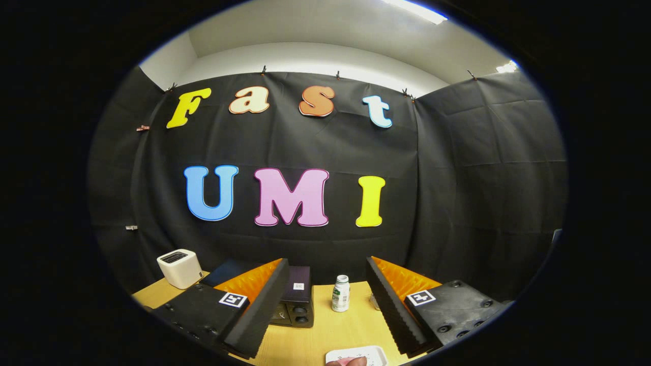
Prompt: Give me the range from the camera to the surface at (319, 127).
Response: approximately 86 centimetres

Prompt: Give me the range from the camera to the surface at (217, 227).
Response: approximately 70 centimetres

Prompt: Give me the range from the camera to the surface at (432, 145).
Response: approximately 92 centimetres

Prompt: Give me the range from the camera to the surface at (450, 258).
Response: approximately 68 centimetres

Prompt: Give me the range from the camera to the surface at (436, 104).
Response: approximately 86 centimetres

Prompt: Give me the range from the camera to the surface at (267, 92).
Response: approximately 81 centimetres

